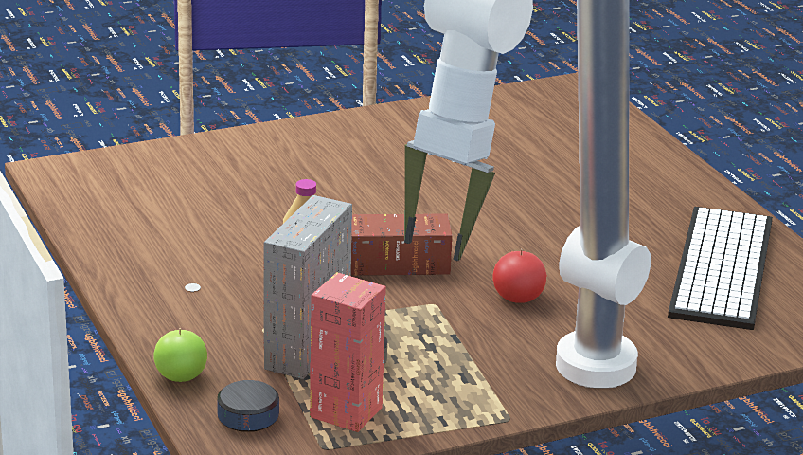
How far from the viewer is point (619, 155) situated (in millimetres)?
2737

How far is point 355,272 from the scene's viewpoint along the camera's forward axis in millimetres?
3170

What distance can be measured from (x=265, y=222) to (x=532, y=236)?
17.16 inches

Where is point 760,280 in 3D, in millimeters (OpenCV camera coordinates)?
(561, 82, 3171)

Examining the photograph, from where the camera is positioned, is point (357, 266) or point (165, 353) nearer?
point (165, 353)

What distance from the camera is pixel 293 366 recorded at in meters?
2.897

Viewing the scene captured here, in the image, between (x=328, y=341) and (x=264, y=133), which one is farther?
(x=264, y=133)

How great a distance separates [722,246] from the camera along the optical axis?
3.256 m

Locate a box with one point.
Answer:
(347, 351)

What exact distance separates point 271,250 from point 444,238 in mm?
412

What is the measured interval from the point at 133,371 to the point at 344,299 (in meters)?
0.380

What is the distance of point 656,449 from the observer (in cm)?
409.0

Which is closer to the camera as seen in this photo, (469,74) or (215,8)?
(469,74)

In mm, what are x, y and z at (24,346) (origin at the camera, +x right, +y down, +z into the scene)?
(-476, 150, 2566)

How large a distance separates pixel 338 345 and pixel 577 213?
2.514ft

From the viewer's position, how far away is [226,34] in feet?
13.539

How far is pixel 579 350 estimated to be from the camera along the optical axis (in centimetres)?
291.8

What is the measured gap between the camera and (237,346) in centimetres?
297.7
